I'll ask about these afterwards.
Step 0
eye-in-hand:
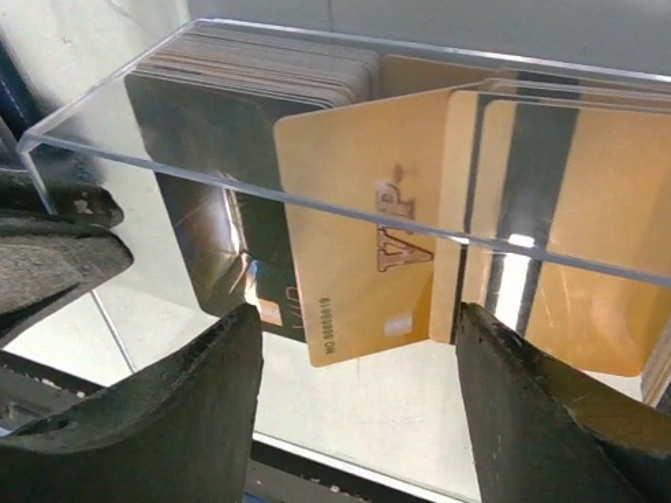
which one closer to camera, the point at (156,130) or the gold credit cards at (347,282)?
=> the point at (156,130)
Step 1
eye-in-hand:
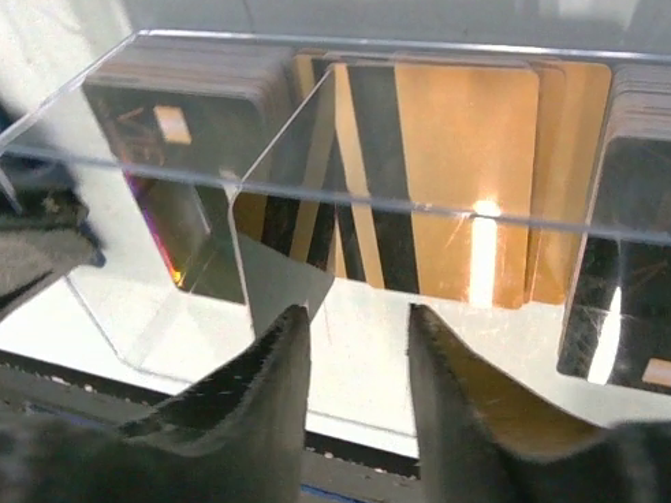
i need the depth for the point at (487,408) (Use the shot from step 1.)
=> about 8.1 centimetres
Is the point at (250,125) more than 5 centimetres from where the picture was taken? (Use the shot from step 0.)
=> yep
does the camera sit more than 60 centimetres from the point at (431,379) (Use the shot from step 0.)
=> nope
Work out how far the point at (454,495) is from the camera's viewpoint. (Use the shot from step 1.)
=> about 8.4 centimetres
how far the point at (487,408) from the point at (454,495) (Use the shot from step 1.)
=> about 1.4 centimetres
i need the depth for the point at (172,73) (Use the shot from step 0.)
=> about 13.4 centimetres
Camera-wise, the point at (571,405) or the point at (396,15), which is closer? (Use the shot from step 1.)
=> the point at (396,15)
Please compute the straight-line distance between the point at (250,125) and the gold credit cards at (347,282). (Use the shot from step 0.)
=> about 5.2 centimetres
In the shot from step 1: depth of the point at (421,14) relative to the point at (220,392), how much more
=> about 5.5 centimetres
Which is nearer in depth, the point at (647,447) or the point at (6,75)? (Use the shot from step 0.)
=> the point at (647,447)
